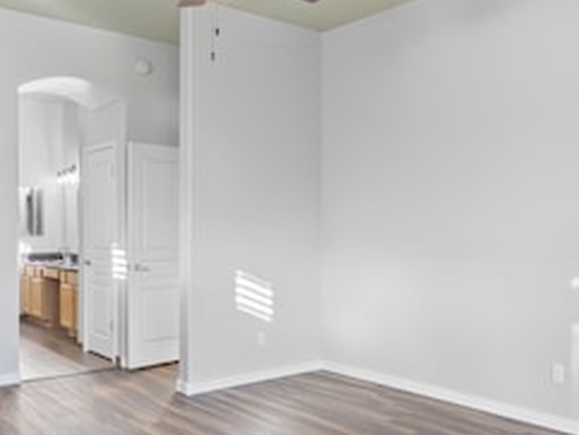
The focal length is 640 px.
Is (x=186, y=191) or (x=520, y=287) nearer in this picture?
(x=520, y=287)

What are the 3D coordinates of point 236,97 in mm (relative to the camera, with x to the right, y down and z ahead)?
(-437, -1060, 5790)

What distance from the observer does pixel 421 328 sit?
5278 mm

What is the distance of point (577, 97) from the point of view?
418 cm

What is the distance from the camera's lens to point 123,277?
6451 millimetres

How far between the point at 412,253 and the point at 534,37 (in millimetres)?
1970

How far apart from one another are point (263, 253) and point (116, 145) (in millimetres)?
1929

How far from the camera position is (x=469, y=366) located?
192 inches

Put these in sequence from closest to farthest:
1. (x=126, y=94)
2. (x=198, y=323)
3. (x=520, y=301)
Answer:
(x=520, y=301) → (x=198, y=323) → (x=126, y=94)

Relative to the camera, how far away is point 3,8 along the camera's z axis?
228 inches

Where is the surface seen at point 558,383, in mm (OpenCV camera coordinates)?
(1858, 1138, 4222)

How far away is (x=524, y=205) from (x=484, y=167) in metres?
0.47

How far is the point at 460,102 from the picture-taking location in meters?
4.99

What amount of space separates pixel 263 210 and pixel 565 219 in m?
2.72

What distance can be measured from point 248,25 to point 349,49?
957mm

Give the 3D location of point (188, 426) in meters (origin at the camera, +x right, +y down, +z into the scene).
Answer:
(-0.68, 1.46, 4.50)

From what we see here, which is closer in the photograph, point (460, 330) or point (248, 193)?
point (460, 330)

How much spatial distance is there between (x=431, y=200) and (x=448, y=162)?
35cm

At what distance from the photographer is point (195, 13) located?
549cm

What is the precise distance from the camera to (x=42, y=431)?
175 inches

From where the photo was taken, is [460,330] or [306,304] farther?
[306,304]

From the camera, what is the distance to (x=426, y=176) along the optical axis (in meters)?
5.27

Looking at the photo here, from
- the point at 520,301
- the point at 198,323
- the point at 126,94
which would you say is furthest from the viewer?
the point at 126,94
